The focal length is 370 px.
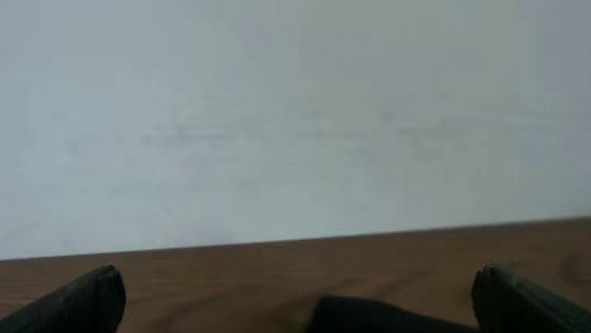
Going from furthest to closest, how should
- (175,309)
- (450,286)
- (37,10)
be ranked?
(450,286)
(175,309)
(37,10)

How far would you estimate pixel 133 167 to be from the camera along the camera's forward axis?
38.3 cm

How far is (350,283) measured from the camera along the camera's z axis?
1.326 ft

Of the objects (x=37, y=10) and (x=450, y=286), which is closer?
(x=37, y=10)

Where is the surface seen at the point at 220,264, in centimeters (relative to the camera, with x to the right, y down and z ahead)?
(-8.3, 10.9, 42.1)

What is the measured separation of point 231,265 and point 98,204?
156mm

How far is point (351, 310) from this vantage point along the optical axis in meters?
0.373

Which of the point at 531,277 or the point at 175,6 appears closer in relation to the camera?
the point at 175,6

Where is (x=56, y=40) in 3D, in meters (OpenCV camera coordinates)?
(-0.205, -0.108, 0.318)

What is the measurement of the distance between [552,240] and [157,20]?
522mm

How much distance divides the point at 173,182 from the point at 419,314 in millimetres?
285

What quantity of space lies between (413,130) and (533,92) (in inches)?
5.49

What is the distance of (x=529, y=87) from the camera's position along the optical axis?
399mm

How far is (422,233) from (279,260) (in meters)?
0.187

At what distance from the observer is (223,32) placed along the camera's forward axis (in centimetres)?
33.2

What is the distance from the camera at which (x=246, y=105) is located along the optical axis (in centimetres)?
36.6

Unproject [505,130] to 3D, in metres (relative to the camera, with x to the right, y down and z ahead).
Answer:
(0.242, -0.042, 0.422)

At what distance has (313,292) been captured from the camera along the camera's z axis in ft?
1.287

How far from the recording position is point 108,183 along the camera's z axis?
389mm

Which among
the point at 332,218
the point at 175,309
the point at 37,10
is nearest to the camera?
the point at 37,10

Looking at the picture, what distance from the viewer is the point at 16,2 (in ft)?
0.988

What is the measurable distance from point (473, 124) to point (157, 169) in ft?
1.137

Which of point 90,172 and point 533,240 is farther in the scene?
point 533,240
